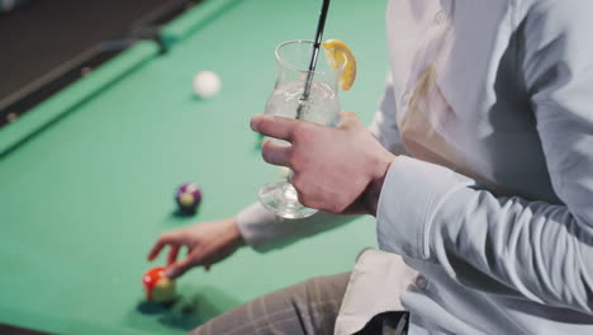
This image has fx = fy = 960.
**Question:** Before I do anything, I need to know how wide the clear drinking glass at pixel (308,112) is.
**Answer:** 0.083 m

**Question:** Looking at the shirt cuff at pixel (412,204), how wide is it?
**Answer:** 0.058 m

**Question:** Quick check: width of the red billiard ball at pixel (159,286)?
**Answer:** 0.055 m

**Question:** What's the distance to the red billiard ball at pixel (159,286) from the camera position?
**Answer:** 1.422 m

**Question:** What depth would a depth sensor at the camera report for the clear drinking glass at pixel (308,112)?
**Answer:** 1.083 m

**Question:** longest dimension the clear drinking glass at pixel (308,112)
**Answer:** 0.200 m

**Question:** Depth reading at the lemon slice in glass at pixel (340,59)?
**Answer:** 1.092 m

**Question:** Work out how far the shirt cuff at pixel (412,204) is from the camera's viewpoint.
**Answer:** 0.965 m

